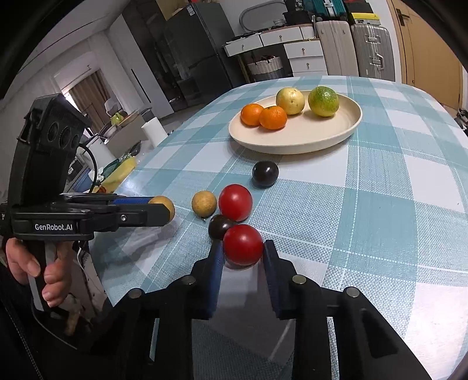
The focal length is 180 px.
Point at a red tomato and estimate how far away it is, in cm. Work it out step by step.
Location: (234, 201)
Endpoints: (220, 194), (251, 210)
Span in the image = sqrt((251 - 220)**2 + (210 - 194)**2) = 35 px
True span ~ 3.0 cm
Depth = focal length * true span / span in the image = 180 * 3.0 / 35 = 15.4 cm
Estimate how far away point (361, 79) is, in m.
0.333
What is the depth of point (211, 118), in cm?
40.0
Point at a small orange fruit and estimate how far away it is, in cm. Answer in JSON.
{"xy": [251, 112], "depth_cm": 25.5}
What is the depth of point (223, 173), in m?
0.222
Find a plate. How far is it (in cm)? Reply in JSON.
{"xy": [306, 132], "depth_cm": 21.9}
